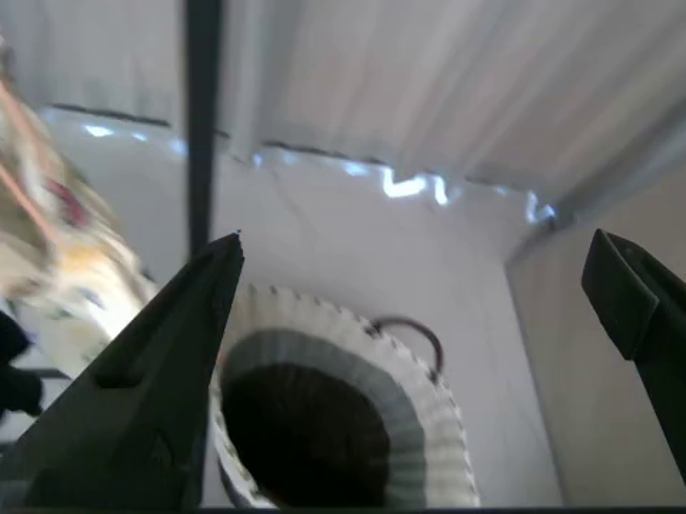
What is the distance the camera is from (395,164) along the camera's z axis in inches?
58.65

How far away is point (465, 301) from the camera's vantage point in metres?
1.39

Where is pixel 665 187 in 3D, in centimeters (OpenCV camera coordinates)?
(76.4, -16.5, 102.8)

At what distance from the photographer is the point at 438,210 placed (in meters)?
1.51

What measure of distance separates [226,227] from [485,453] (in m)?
0.93

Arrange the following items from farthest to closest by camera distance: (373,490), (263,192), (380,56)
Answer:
1. (263,192)
2. (380,56)
3. (373,490)

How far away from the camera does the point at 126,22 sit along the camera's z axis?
1.12 metres

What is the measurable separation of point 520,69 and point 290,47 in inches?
22.55

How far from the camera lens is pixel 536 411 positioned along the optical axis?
1.28 metres

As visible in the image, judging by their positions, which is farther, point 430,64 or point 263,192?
point 263,192

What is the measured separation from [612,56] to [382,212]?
748 millimetres

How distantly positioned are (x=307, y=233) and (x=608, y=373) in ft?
2.89

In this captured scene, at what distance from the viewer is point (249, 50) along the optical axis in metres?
1.09

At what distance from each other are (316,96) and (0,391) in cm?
97.9

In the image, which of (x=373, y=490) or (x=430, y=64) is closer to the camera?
(x=373, y=490)

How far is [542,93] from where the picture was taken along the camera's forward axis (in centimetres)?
120.5

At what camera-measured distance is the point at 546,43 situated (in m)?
1.05

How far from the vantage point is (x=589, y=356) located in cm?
116.7

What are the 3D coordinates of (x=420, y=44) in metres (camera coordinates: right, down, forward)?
(0.191, -0.519, 1.112)

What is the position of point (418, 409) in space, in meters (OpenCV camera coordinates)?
(0.141, 0.285, 0.855)

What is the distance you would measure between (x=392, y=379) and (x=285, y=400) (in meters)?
0.30

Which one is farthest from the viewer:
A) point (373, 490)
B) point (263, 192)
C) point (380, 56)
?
point (263, 192)
